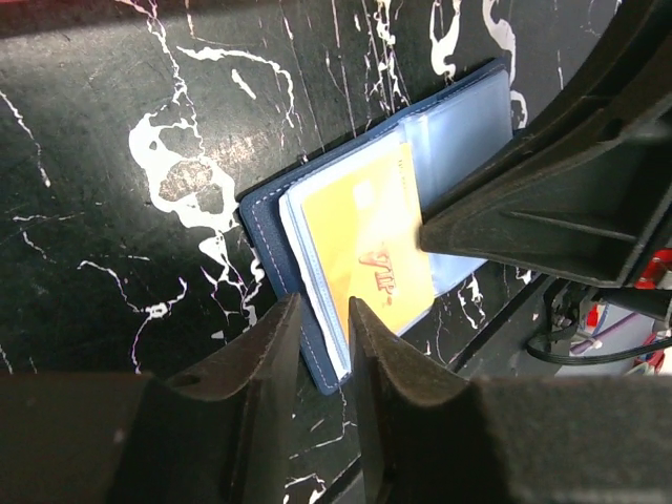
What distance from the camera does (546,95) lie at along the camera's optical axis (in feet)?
0.797

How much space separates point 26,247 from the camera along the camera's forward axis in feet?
0.351

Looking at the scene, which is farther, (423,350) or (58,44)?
(423,350)

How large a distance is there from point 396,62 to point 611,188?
96 mm

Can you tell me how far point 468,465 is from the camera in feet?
0.135

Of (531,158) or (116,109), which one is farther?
(531,158)

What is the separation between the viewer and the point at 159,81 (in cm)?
11.5

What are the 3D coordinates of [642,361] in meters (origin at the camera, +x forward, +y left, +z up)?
(0.595, -0.459, -0.156)

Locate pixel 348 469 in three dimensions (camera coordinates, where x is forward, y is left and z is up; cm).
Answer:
(23.5, -1.1, -12.3)

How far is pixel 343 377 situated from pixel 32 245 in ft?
0.443

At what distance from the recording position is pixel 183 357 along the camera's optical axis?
0.145 m

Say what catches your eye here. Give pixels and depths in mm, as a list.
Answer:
- yellow card (366,252): 170 mm

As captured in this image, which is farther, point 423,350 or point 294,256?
point 423,350

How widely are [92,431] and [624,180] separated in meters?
0.180

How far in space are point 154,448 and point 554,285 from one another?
35.9cm

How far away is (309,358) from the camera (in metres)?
0.179

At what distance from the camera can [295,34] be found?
0.446 feet

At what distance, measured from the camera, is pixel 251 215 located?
0.467ft
